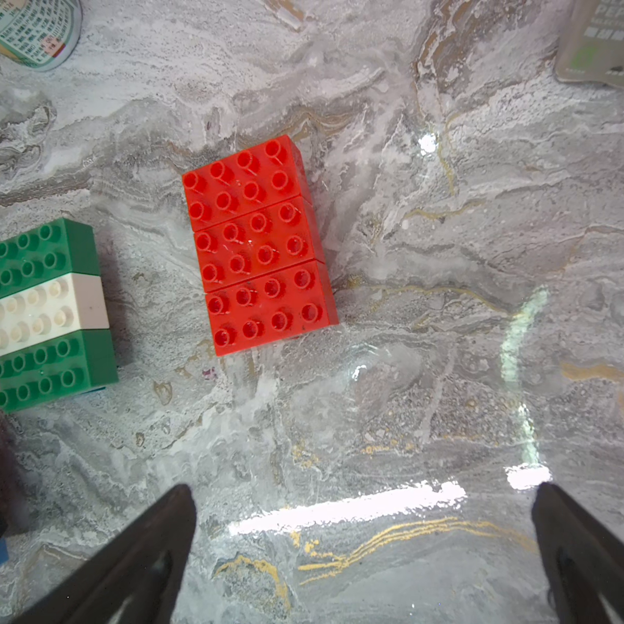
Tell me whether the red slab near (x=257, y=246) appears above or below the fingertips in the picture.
Above

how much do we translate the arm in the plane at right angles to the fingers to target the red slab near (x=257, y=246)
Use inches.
left 2.2, up 1.3

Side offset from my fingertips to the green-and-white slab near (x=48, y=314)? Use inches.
left 7.3

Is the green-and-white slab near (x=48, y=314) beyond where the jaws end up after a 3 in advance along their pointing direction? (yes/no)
Yes

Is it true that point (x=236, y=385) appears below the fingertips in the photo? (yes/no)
No

